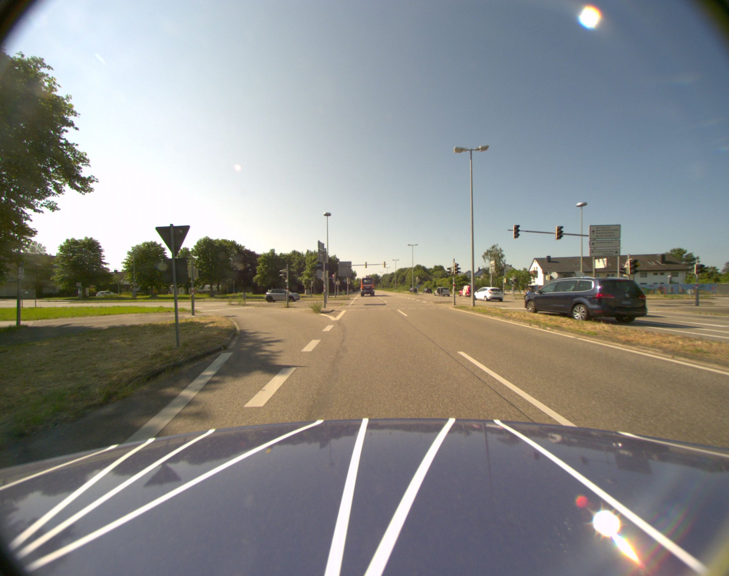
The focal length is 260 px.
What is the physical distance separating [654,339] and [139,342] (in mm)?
14400

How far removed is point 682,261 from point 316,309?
117500 millimetres

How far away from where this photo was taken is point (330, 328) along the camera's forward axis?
10780 mm

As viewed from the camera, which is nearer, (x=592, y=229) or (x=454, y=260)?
(x=454, y=260)

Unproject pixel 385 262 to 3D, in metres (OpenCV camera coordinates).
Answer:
(3.76, -5.43, 48.81)

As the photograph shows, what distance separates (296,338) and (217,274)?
4867cm

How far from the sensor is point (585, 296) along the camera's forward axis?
31.8 ft

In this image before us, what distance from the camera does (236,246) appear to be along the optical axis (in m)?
68.5

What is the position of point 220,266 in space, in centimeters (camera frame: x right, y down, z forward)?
(-2907, -489, 5134)

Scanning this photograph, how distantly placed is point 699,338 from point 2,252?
24.4 metres

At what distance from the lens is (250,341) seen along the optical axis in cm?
835

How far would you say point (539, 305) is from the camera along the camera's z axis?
12061 millimetres

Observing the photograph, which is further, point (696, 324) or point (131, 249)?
point (131, 249)

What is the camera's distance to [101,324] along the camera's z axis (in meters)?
13.3

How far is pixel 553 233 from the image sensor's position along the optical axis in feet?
73.0

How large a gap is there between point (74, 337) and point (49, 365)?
5572 mm

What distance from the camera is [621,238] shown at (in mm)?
21642

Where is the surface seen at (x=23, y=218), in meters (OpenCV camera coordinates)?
(-16.05, -3.40, 12.01)

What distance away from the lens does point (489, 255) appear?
6748 centimetres

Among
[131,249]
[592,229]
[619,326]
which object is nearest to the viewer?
[619,326]

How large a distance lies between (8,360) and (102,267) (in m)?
58.5

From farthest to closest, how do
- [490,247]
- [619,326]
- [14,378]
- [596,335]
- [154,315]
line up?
1. [490,247]
2. [154,315]
3. [619,326]
4. [596,335]
5. [14,378]

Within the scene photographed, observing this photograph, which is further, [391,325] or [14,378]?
[391,325]
